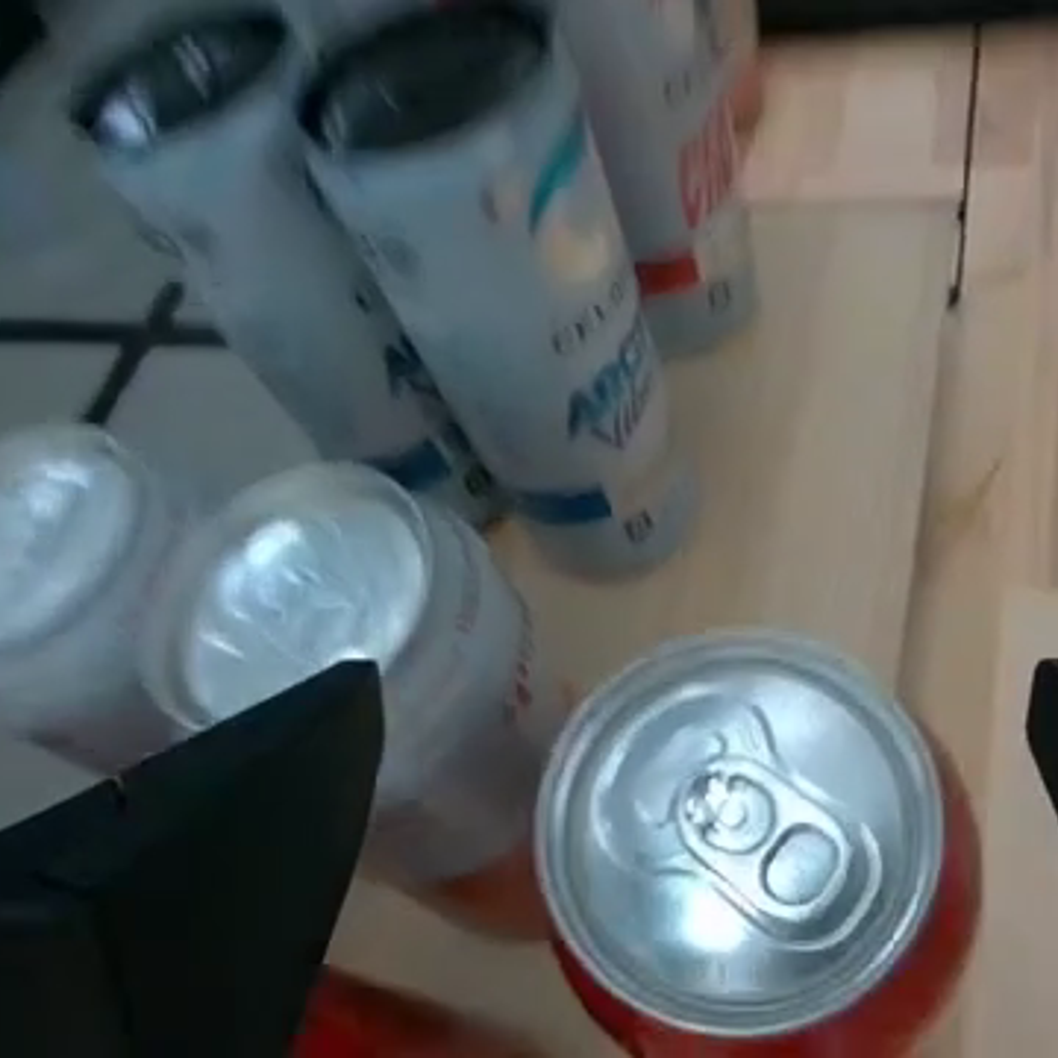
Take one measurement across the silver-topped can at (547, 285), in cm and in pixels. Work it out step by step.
Real span ≈ 5.2 cm
Edges: (409, 327), (626, 262)
Apparent span = √((626 - 409)² + (327 - 262)²) = 227 px
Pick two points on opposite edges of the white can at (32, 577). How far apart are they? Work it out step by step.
Real span ≈ 6.5 cm
Edges: (28, 740), (36, 428)
Apparent span = √((36 - 28)² + (740 - 428)²) = 312 px
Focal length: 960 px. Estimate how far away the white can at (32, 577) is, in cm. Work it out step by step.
Depth = focal length · real span / apparent span = 960 · 6.5 / 312 = 20.0 cm
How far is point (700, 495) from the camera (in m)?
0.31
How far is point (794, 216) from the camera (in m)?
0.37
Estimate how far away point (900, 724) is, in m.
0.14
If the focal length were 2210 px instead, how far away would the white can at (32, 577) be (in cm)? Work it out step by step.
Depth = focal length · real span / apparent span = 2210 · 6.5 / 312 = 46.0 cm
